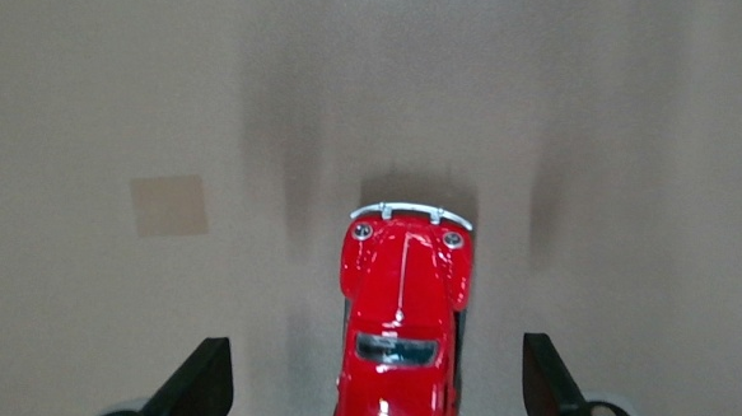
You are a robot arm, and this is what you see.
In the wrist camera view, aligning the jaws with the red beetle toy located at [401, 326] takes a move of 0.3 inches right and 0.4 inches up.
